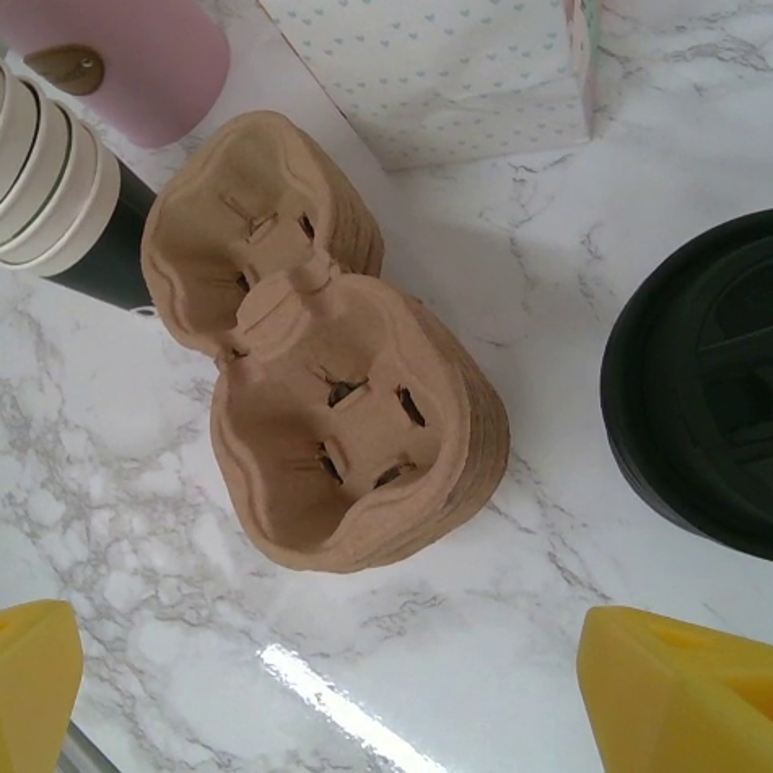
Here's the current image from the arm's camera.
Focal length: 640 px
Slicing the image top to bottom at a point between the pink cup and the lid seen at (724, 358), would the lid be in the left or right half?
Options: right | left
right
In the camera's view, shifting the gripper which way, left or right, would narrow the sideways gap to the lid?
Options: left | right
right
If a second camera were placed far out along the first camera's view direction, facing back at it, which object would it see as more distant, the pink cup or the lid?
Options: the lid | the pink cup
the lid
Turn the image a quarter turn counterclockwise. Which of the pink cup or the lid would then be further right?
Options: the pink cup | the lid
the lid
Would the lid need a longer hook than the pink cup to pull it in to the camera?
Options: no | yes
no
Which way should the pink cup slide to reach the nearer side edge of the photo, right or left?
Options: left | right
left
